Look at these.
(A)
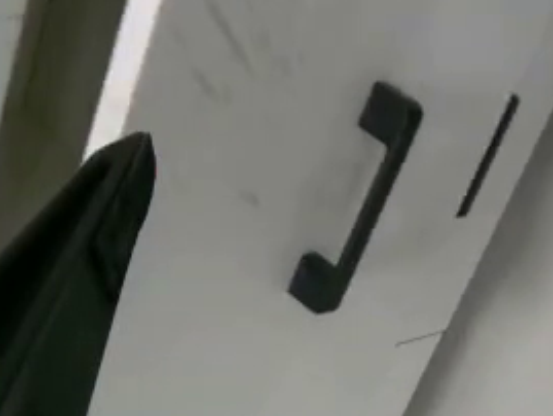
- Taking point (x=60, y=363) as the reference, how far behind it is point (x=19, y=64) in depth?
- roughly 181mm
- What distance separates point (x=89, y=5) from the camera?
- roughly 275mm
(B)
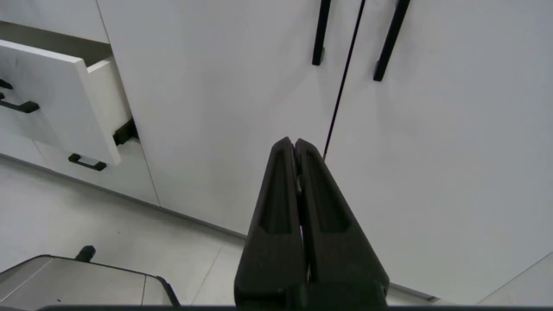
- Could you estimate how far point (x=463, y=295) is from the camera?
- roughly 622mm
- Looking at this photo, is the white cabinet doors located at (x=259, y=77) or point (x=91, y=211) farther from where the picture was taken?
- point (x=91, y=211)
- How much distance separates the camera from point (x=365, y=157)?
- roughly 460mm
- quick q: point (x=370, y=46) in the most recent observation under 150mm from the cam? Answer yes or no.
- no
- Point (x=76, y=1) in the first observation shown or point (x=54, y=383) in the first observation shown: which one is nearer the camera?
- point (x=54, y=383) in the first observation shown
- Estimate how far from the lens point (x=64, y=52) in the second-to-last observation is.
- roughly 279mm
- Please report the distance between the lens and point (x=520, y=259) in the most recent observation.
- roughly 502mm
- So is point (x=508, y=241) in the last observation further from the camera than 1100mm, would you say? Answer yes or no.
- no
